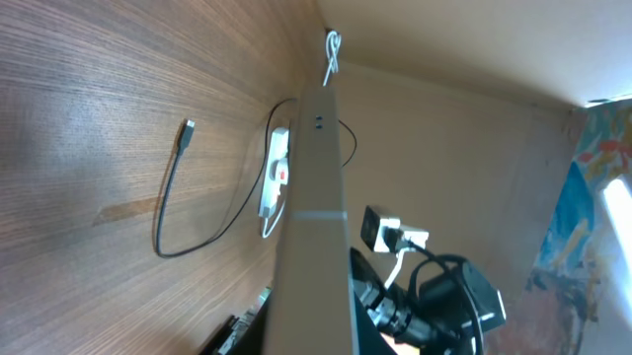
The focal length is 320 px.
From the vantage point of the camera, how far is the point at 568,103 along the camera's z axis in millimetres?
911

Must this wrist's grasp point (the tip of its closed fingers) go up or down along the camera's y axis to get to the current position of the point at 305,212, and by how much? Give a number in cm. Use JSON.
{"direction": "up", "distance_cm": 2.5}

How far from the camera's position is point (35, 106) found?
19.1cm

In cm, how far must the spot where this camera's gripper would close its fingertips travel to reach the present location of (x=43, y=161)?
21.4

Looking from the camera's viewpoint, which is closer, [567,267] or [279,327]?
[279,327]

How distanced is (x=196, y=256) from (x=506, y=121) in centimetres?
95.0

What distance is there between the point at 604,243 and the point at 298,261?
3183 mm

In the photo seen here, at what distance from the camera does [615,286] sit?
93.15 inches

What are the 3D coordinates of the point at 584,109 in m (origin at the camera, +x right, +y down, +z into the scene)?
(0.786, -0.202, 0.931)

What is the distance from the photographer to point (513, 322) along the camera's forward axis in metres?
2.498

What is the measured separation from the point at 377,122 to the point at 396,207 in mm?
282

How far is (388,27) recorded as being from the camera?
2.256 feet

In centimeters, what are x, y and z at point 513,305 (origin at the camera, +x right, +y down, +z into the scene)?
(63.0, 40.8, 101.9)

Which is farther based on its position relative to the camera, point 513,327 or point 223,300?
point 513,327

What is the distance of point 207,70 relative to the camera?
14.00 inches

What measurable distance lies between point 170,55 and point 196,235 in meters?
0.251

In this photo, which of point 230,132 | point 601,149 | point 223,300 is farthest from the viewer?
point 601,149

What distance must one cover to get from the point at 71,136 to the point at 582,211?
121.24 inches

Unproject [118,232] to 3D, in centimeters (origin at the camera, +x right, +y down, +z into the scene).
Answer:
(-18.3, 5.0, 29.4)

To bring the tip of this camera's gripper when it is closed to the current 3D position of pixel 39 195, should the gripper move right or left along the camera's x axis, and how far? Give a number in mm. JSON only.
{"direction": "left", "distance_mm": 184}

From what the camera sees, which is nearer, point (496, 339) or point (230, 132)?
point (230, 132)

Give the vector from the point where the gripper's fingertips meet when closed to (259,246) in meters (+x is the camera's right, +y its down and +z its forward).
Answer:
(-0.141, 0.134, 0.696)

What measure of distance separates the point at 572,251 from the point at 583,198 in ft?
1.354

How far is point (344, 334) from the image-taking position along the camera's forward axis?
0.202 feet

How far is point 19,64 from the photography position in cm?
17.8

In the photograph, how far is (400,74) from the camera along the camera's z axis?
998 millimetres

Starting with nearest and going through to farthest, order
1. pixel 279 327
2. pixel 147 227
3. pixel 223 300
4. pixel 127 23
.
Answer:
pixel 279 327 → pixel 127 23 → pixel 147 227 → pixel 223 300
